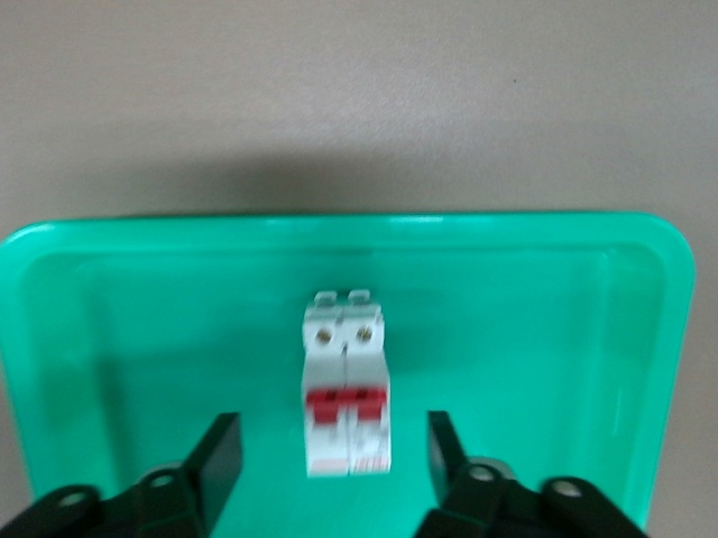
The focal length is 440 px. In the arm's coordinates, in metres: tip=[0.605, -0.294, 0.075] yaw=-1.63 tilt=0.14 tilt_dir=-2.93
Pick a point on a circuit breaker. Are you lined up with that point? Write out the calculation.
Circuit breaker: at (347, 383)
Going straight down, the gripper lands at: (333, 415)
Error right in the picture ≈ 0.006 m
Error up in the picture ≈ 0.012 m
Picture right, in the arm's axes = (cos(yaw), sin(yaw)) = (cos(-1.63), sin(-1.63)) = (-0.059, -0.998)
Picture up, in the arm's axes = (-sin(yaw), cos(yaw)) = (0.998, -0.059)
Move = error right * picture right + error up * picture up = 0.006 * (-0.059, -0.998) + 0.012 * (0.998, -0.059) = (0.012, -0.007) m
Target = tip + move = (0.605, -0.294) + (0.012, -0.007) = (0.617, -0.301) m
Length of the move = sqrt(0.012^2 + (-0.007)^2) = 0.014 m
Lined up (within 0.02 m)? 0.014 < 0.02, so yes
